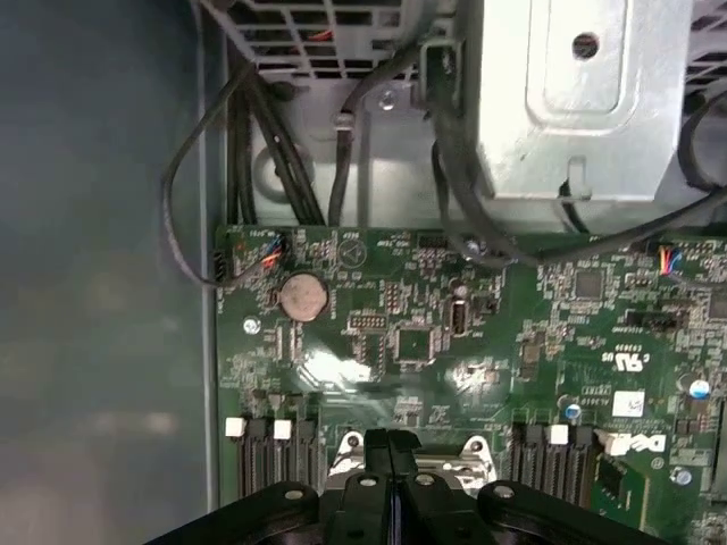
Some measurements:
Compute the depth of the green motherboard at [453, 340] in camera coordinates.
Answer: 198 millimetres
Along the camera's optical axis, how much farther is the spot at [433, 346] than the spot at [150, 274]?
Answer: 51 millimetres
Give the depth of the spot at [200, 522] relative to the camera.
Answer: 94 millimetres
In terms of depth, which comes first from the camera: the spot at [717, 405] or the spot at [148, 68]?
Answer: The spot at [148, 68]
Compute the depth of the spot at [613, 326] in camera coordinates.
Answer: 195 millimetres
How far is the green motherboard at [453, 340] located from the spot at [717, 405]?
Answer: 121 millimetres
